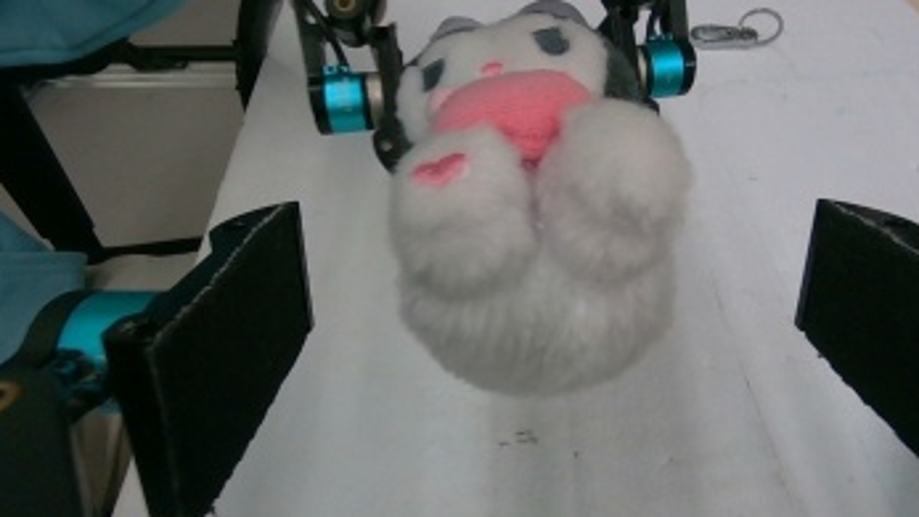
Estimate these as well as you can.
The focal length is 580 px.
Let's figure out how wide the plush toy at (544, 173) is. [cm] 4.2 cm
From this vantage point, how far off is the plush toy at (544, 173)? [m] 0.089 m
